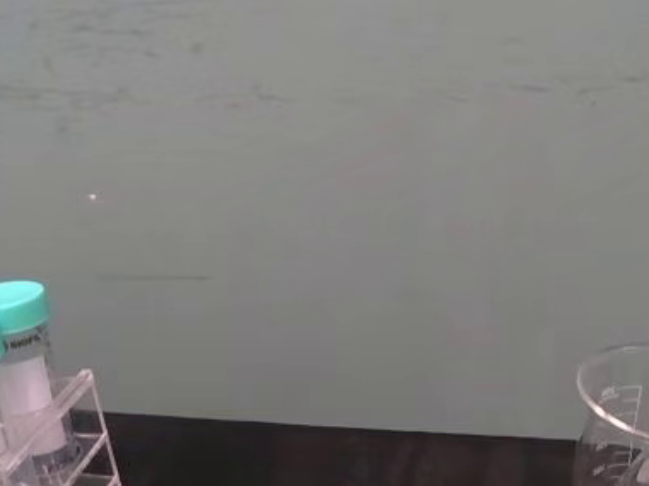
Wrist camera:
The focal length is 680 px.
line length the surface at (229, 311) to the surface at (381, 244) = 177 mm
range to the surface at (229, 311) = 702 mm
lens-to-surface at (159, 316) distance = 718 mm
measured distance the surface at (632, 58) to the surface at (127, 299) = 533 mm
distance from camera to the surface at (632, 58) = 559 mm
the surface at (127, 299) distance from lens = 717 mm
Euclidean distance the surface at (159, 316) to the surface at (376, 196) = 269 mm
